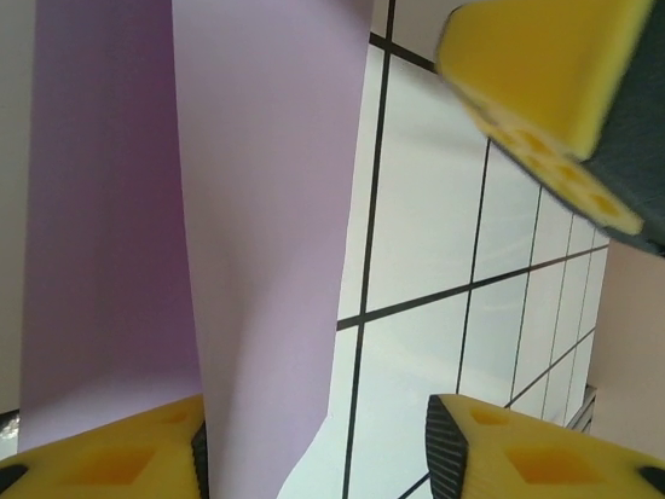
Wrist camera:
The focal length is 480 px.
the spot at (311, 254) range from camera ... 0.15 metres
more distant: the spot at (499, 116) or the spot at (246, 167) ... the spot at (246, 167)
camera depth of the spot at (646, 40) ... 0.09 metres
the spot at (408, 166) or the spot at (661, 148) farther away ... the spot at (408, 166)
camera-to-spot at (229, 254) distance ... 0.13 metres
